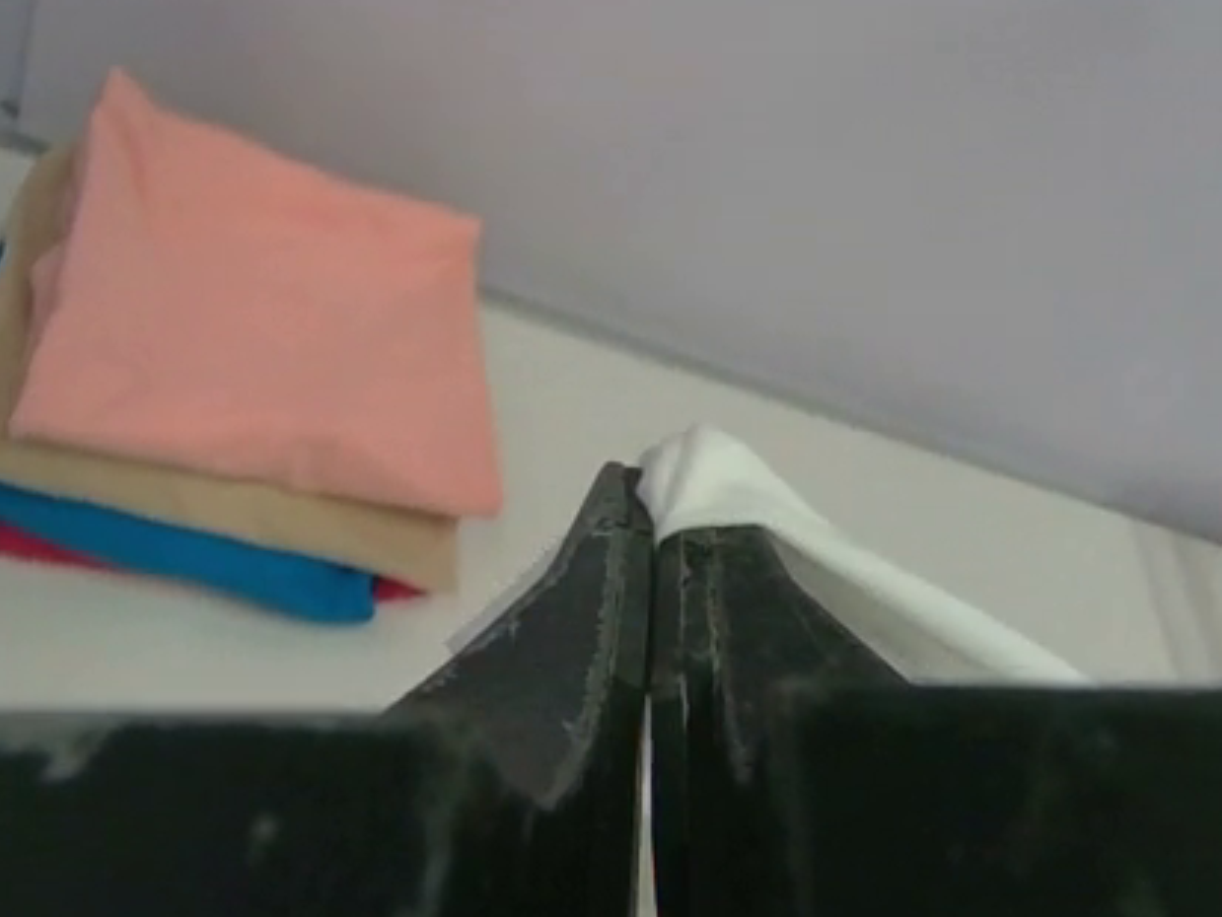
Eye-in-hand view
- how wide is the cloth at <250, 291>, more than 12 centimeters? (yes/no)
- yes
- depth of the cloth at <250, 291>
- 25.5 inches
